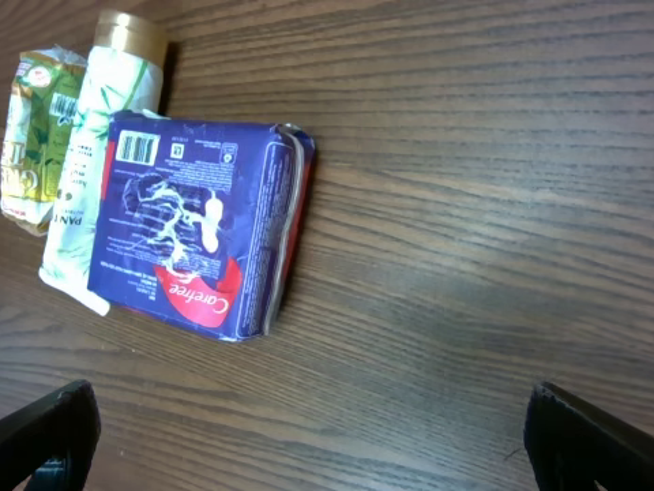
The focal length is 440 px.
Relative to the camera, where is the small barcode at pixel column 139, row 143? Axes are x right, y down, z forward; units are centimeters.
(-10.2, -6.0, 26.4)
